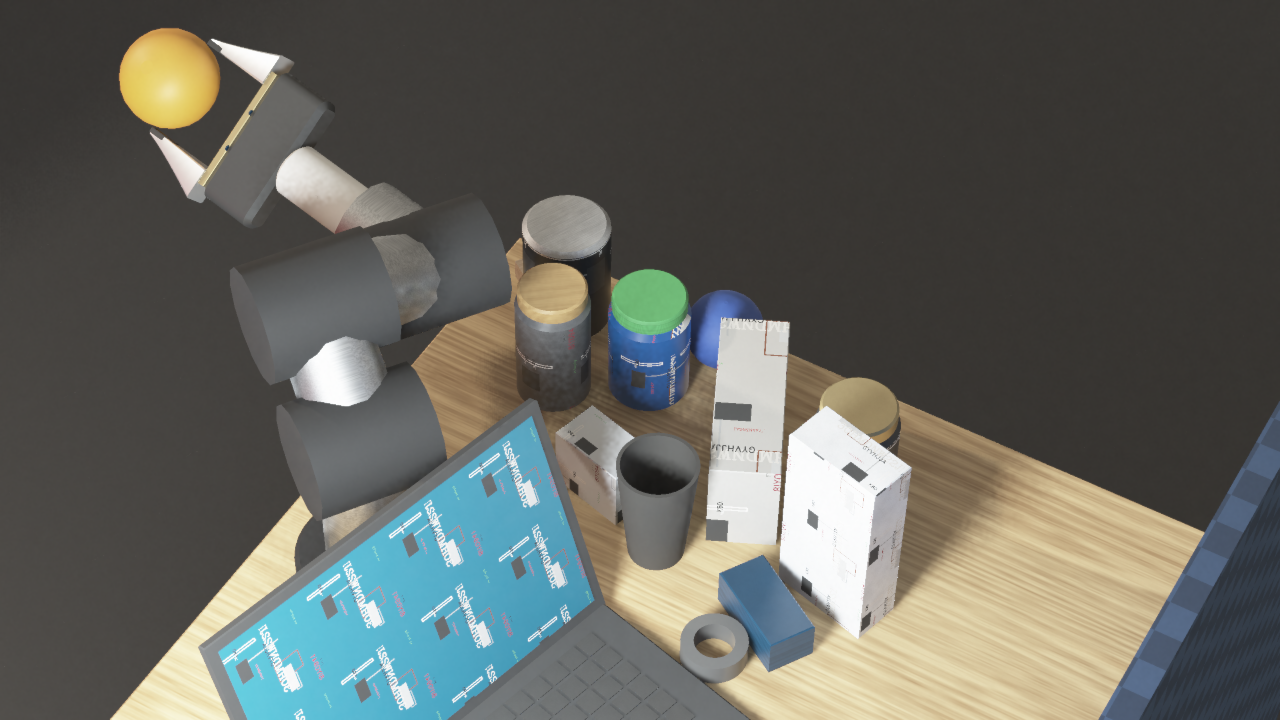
### Find the depth of the spot at (437,658).
2.11 m

### Please report the distance between the lens and the box at (843,521).
2.13 m

### Find out if the jar at (553,336) is farther than 1.3 m from the camera
Reply YES or NO.
YES

### please estimate depth for the spot at (753,70)
3.78 m

### distance camera the cup at (657,497)
2.17 m

